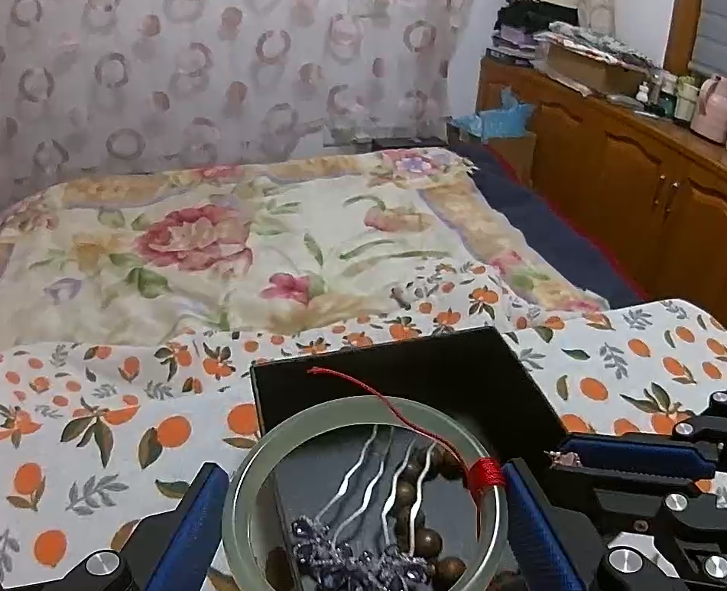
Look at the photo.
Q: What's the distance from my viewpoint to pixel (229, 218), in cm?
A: Pixel (229, 218) has a depth from the camera of 102.6 centimetres.
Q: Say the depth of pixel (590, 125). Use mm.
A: From the viewpoint of this photo, pixel (590, 125) is 1492 millimetres away.
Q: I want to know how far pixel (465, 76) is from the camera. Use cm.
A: Seen from the camera, pixel (465, 76) lies at a depth of 201.8 centimetres.
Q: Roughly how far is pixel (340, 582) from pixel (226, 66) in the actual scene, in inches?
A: The distance from pixel (340, 582) to pixel (226, 66) is 74.4 inches.
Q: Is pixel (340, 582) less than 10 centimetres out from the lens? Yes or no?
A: no
